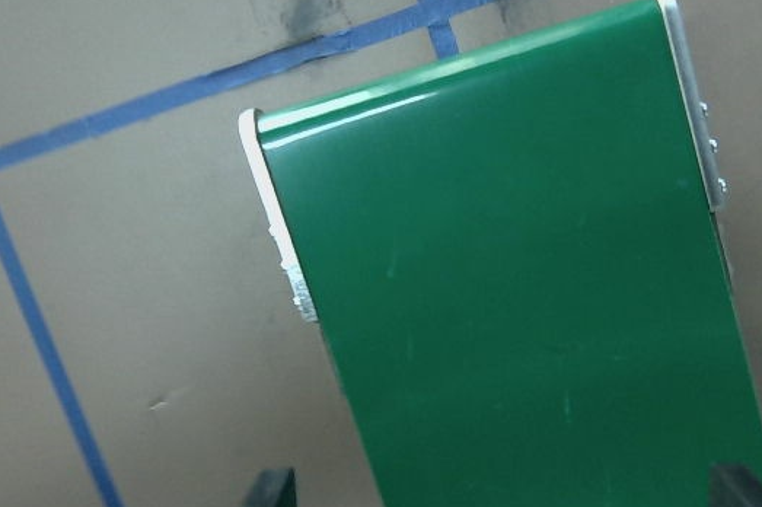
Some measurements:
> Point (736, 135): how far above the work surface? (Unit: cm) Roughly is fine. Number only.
0
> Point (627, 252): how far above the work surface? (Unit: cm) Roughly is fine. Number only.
7
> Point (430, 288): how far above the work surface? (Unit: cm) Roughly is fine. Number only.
7
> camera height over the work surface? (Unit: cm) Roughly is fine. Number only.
32
